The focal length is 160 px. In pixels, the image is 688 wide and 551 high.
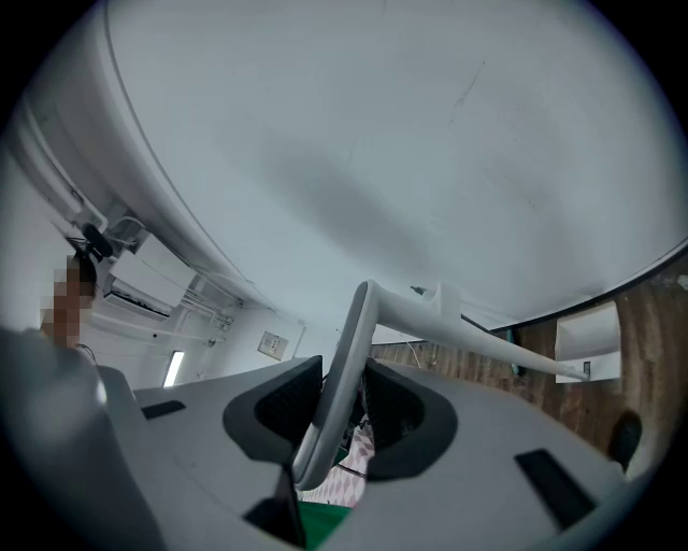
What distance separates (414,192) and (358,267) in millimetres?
422

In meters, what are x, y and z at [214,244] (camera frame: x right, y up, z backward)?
(-1.034, 0.265, -1.097)

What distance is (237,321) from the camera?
120.12 inches

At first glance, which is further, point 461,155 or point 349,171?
point 349,171

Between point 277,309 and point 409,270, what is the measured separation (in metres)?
2.748

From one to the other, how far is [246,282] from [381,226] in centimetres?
185.2

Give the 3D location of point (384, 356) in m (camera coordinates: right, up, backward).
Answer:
(0.636, -1.212, -2.308)

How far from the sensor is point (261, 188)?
0.476 m

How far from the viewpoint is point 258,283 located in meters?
1.652

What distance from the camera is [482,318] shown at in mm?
717

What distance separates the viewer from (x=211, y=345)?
2414mm

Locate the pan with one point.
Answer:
[588, 333]

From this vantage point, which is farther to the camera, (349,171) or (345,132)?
(349,171)

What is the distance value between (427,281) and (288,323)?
314.3cm

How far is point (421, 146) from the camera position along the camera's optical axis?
0.808 feet

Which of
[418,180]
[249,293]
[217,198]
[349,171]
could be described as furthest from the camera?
[249,293]

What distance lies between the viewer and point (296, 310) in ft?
7.299

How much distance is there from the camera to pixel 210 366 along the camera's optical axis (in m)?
2.557
